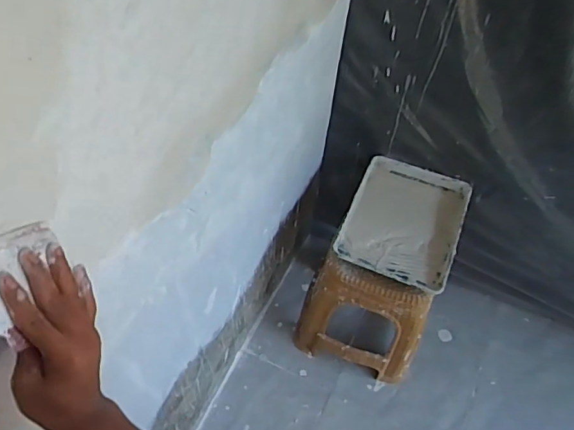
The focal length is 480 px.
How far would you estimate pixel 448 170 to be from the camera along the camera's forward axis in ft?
4.17

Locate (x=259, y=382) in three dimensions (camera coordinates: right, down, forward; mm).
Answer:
(-81, 499, 1419)

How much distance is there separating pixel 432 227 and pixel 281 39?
0.69 metres

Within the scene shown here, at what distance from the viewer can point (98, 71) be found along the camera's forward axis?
1.374ft

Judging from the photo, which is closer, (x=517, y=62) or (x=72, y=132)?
(x=72, y=132)

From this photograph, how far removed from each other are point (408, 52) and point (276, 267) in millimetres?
701

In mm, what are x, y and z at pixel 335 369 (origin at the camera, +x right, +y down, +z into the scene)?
(147, 467, 1449)

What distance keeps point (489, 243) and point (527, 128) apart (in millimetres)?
387

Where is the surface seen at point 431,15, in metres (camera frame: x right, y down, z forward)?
(0.287, -0.396, 0.970)

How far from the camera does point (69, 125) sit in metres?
0.41

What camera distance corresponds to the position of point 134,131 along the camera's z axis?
1.661 feet

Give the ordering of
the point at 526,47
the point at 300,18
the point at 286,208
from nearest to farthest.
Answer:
the point at 300,18, the point at 526,47, the point at 286,208

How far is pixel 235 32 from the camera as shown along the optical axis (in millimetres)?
614

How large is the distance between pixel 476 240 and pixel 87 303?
119.5cm

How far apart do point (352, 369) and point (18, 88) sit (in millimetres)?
1296

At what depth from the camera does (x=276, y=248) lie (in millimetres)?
1337

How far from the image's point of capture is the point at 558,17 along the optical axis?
0.88 m

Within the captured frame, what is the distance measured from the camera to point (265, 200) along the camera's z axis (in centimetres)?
106.3

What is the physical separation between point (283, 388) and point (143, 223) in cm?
98.2

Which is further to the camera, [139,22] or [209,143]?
[209,143]

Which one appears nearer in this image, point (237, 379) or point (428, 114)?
point (428, 114)

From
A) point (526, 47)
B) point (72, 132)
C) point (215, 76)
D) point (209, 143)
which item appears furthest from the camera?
point (526, 47)

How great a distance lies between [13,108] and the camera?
0.36 meters
